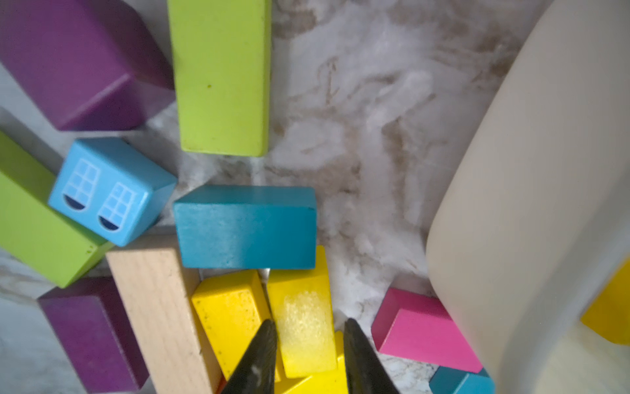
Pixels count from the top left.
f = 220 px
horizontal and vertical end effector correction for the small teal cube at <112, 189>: left 7.0 centimetres, then up 5.7 centimetres
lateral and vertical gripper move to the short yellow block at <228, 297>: left 3.7 centimetres, then up 0.8 centimetres
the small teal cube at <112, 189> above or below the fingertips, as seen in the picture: above
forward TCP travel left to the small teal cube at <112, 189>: 1.0 centimetres
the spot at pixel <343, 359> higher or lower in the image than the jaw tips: lower
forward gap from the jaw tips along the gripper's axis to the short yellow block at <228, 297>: 0.9 centimetres
